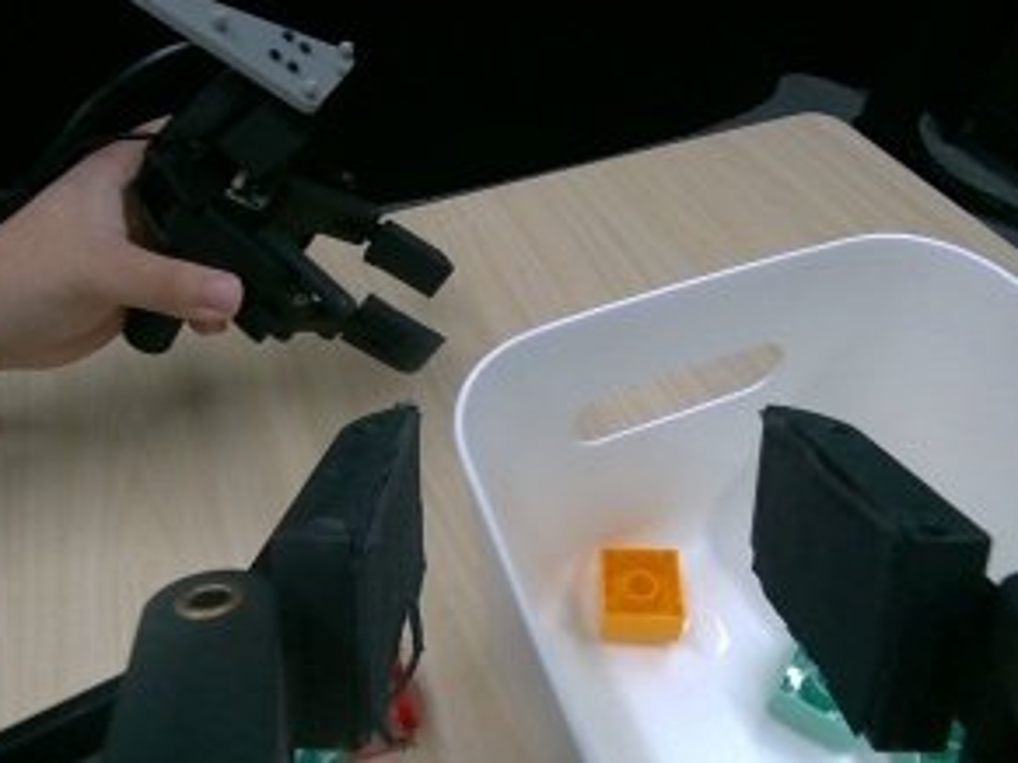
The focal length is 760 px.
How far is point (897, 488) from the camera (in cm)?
7.7
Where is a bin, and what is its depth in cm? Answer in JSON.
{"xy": [904, 257], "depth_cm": 24.6}
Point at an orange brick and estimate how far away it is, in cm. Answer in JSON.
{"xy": [641, 593], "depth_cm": 30.0}
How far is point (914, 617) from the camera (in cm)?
7.0
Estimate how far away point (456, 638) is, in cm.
31.1
